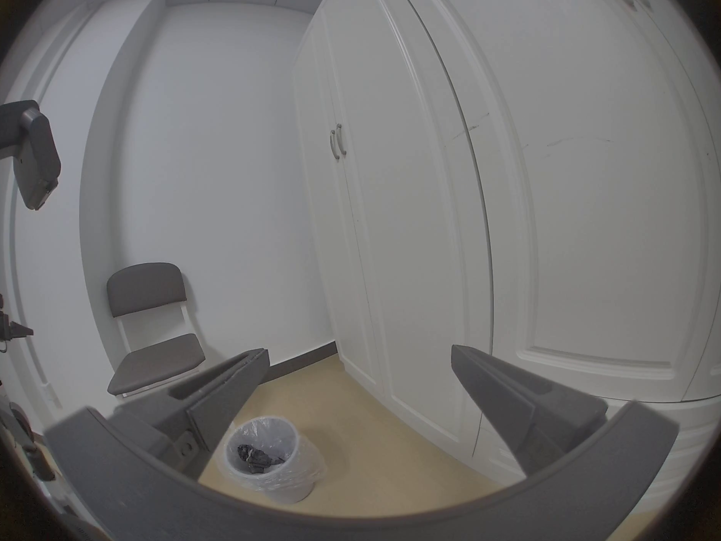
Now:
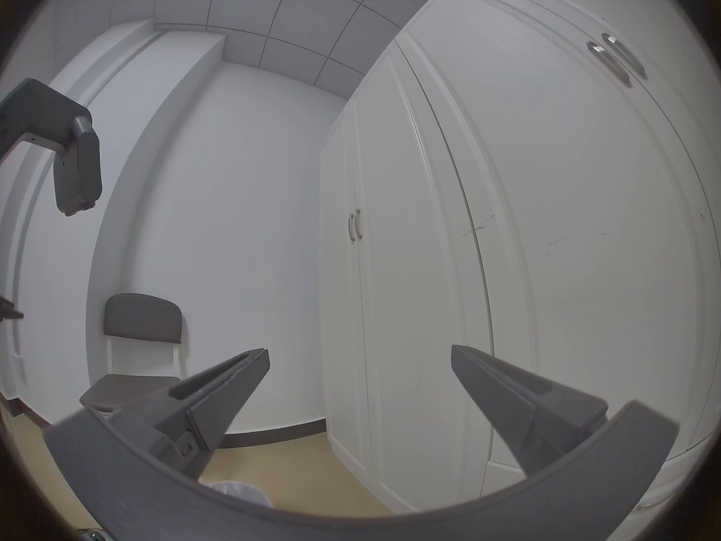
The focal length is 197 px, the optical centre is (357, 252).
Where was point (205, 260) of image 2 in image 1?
[190, 212]
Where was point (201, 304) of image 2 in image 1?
[197, 257]
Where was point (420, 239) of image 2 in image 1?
[409, 145]
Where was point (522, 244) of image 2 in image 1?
[521, 145]
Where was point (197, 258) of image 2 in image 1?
[182, 212]
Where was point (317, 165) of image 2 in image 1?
[289, 88]
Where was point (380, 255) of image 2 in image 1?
[368, 169]
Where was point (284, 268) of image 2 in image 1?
[272, 202]
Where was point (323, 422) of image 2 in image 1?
[333, 345]
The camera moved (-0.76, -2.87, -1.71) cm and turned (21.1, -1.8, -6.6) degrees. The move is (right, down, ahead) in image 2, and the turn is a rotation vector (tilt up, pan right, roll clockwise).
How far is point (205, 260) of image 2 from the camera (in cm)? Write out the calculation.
In image 1: (190, 212)
Lens distortion: too large to triangulate
Estimated depth ≈ 88.9 cm
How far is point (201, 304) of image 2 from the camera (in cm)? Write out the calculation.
In image 1: (197, 257)
Lens distortion: too large to triangulate
Estimated depth ≈ 82.5 cm
